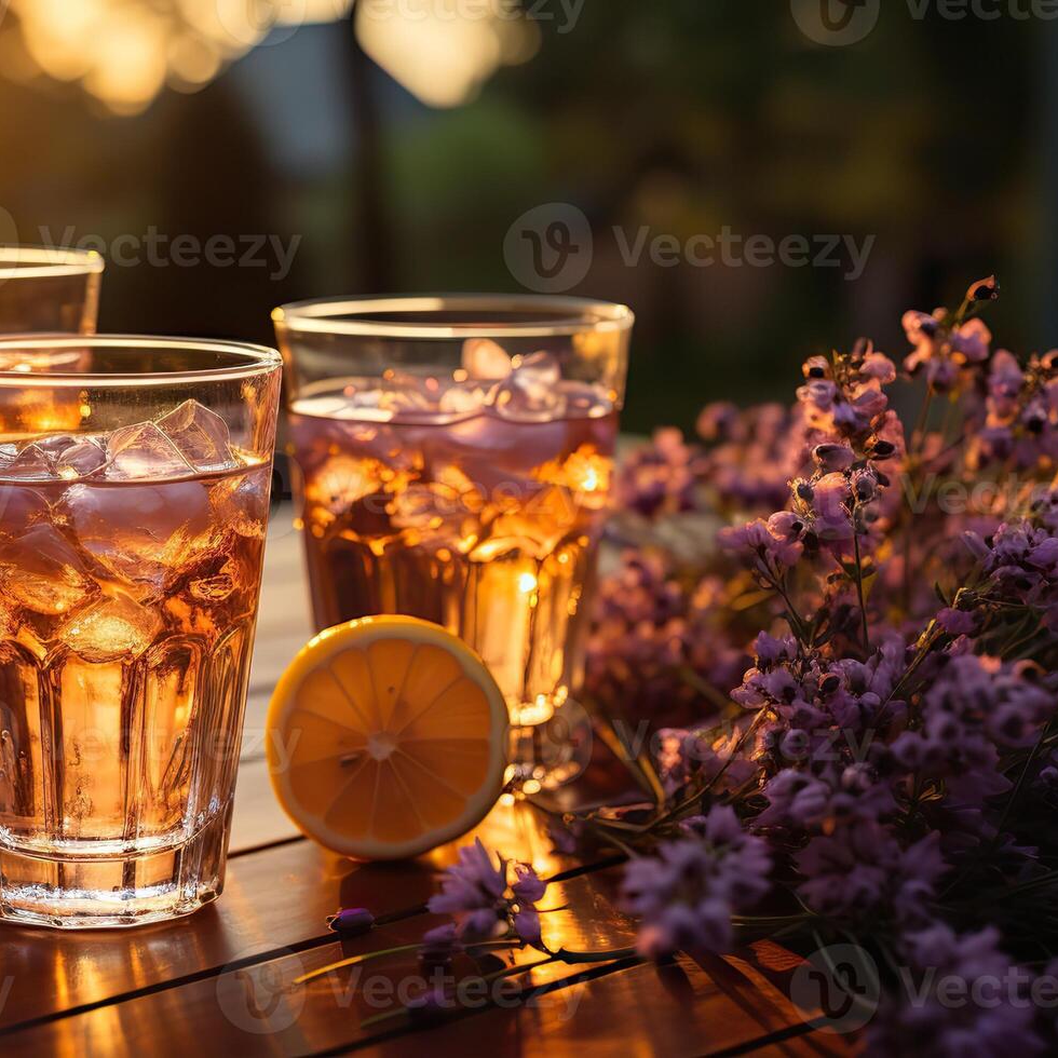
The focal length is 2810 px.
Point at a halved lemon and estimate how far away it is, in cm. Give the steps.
Pixel: (385, 737)
Edge pixels: (330, 846), (443, 629)
Apparent span = sqrt((443 - 330)**2 + (846 - 629)**2) = 245 px
Real span ~ 5.4 cm
Distance from the camera = focal length * real span / apparent span = 2810 * 5.4 / 245 = 61.9 cm
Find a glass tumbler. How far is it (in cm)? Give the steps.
Pixel: (87, 612)
Edge pixels: (83, 337), (87, 925)
Apparent span = sqrt((87 - 83)**2 + (925 - 337)**2) = 588 px
Real span ~ 12.2 cm
Distance from the camera = focal length * real span / apparent span = 2810 * 12.2 / 588 = 58.3 cm
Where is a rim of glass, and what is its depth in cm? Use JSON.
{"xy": [220, 372], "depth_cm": 57.4}
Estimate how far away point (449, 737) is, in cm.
61.7
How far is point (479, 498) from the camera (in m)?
0.679
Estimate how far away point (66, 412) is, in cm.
57.1
